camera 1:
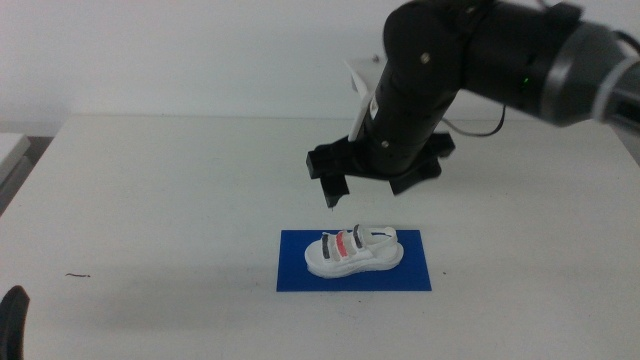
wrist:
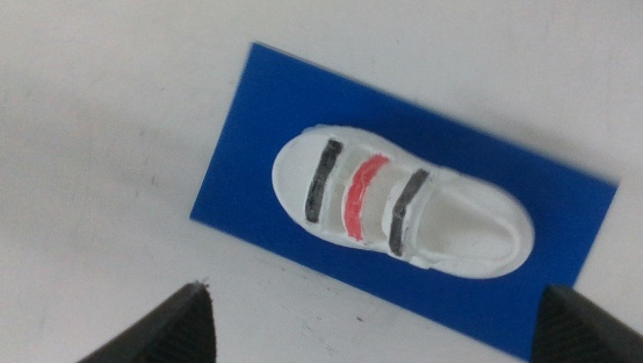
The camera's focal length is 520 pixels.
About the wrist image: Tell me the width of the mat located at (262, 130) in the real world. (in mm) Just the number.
94

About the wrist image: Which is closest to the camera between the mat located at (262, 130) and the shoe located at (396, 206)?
shoe

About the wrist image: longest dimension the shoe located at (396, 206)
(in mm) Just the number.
128

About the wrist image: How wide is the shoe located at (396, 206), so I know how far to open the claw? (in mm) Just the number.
45

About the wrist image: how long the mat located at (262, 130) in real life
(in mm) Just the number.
190

